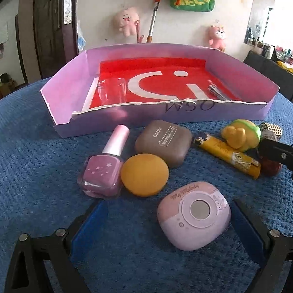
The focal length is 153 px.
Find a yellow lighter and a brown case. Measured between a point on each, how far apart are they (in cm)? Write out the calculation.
Yellow lighter: pixel (227, 154), depth ~ 14.4 cm
Brown case: pixel (163, 142), depth ~ 13.5 cm
Difference across the image ~ 6.4 cm
Depth difference = 14.4 - 13.5 = 0.9 cm
Distance = sqrt(difference across the image**2 + depth difference**2) = sqrt(6.4**2 + 0.9**2) = 6.5 cm
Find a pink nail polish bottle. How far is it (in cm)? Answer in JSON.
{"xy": [102, 173], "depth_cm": 10.8}
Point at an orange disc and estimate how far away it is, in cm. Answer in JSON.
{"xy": [145, 178], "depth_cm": 11.1}
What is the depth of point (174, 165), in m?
0.131
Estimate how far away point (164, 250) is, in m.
0.092
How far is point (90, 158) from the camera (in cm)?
11.6
